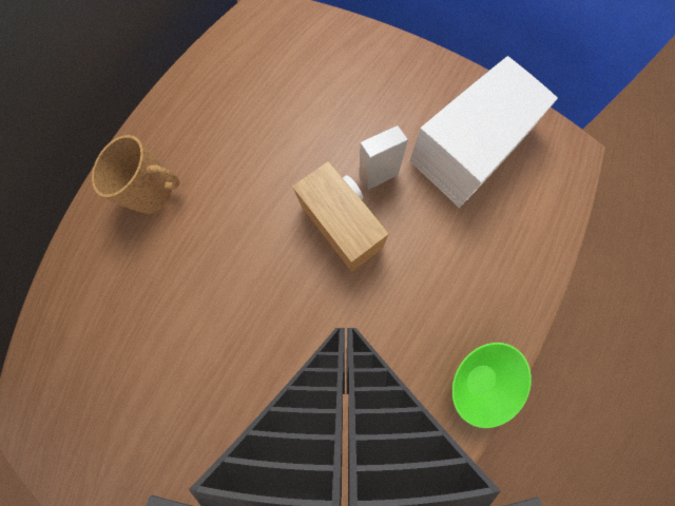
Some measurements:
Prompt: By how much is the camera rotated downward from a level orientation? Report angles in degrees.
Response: 78

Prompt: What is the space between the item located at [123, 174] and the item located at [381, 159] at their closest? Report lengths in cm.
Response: 23

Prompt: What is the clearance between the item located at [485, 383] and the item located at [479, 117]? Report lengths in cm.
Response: 17

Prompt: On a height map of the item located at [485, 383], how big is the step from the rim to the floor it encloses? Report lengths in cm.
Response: 4

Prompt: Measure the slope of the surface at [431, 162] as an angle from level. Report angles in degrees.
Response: 90

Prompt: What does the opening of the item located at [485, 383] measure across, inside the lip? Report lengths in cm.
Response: 9

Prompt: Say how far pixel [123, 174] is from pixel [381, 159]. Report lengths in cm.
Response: 36

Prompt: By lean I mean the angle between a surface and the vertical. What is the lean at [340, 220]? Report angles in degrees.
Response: 90

